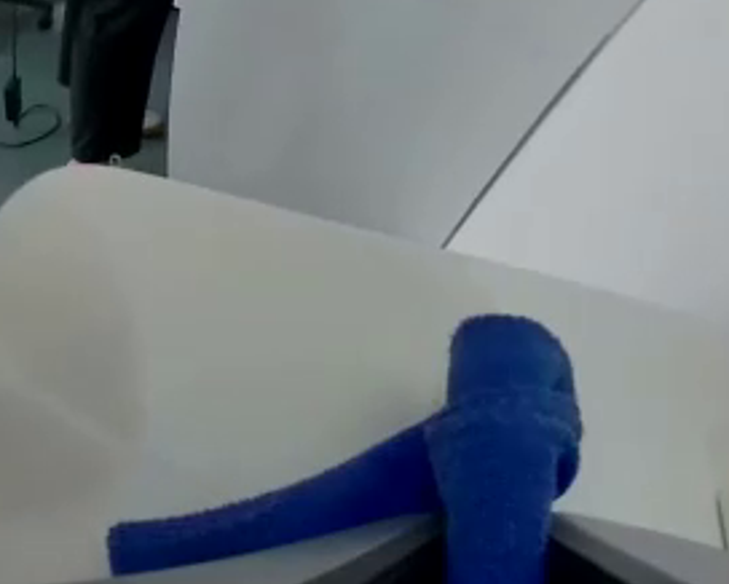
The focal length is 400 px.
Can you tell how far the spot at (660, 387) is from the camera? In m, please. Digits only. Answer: 0.176
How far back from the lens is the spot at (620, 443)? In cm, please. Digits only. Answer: 14.7
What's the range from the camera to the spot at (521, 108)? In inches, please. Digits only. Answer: 24.1
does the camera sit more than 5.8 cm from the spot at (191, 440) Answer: yep
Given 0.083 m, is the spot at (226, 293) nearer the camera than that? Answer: nope
